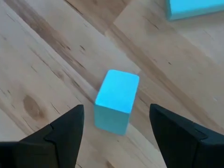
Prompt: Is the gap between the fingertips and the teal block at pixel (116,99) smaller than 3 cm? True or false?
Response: True.

